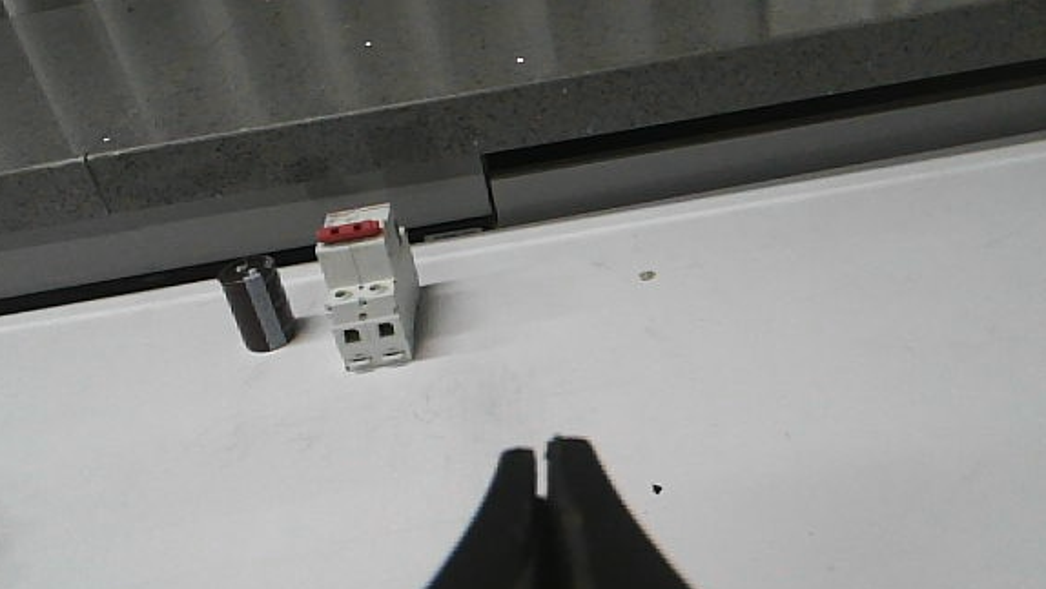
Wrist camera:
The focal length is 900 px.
What is the longest measurement of the black cylinder, in inches? Don't use digits. two inches
Would a 0.53 inches slot accommodate the black cylinder widthwise? (Y/N) N
